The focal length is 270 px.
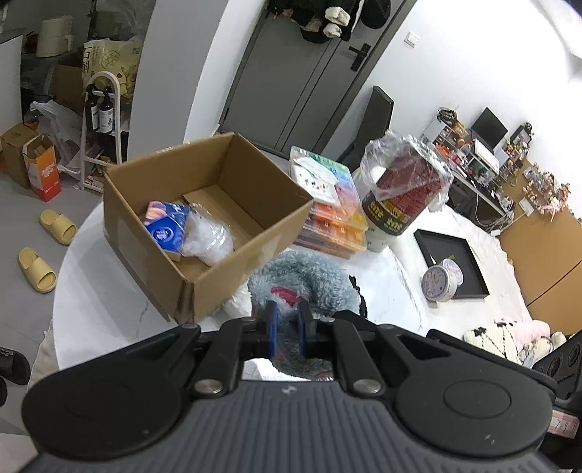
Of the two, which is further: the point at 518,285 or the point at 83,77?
the point at 518,285

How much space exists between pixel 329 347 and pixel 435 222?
146.3 cm

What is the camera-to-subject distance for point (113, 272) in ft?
0.856

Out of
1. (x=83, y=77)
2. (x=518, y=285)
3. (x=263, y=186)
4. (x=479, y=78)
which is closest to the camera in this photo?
(x=263, y=186)

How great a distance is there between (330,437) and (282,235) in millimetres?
271

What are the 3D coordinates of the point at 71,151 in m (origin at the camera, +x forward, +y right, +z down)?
(0.916, -1.023, -0.433)

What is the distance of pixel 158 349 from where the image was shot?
0.255 feet

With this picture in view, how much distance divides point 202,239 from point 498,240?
2.368m

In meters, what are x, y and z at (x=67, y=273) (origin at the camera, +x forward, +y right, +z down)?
(0.229, -0.250, 0.035)

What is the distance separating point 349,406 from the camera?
0.170ft

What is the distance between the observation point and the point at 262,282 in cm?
17.1

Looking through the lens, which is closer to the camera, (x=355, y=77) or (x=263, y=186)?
(x=263, y=186)

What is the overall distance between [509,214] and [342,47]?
1.787 metres

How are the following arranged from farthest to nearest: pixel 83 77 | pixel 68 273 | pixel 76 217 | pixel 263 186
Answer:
1. pixel 76 217
2. pixel 83 77
3. pixel 263 186
4. pixel 68 273

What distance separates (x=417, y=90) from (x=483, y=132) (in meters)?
0.690

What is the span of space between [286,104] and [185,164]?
5.308ft

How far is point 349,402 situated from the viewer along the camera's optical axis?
0.053 m

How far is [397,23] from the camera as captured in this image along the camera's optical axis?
1169mm

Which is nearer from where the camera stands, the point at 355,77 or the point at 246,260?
the point at 246,260

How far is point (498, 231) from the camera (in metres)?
1.729

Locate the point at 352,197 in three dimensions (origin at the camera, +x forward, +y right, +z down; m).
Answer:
(0.467, 0.115, -0.081)

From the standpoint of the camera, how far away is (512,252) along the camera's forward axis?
63.90 inches

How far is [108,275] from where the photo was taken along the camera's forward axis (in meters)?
0.256
